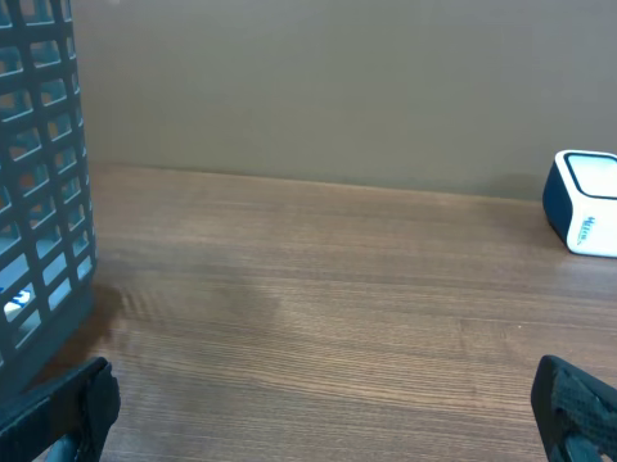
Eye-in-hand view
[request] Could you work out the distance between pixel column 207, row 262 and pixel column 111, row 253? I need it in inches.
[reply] approx 4.1 in
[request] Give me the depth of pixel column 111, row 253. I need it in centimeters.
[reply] Estimated at 44.4 cm.
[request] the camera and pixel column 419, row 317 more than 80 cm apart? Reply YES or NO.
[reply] NO
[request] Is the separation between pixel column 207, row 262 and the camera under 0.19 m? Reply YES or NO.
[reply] NO
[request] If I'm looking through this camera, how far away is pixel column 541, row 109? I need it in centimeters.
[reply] Close to 53.7 cm.
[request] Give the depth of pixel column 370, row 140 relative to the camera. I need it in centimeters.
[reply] I'd estimate 59.3 cm.
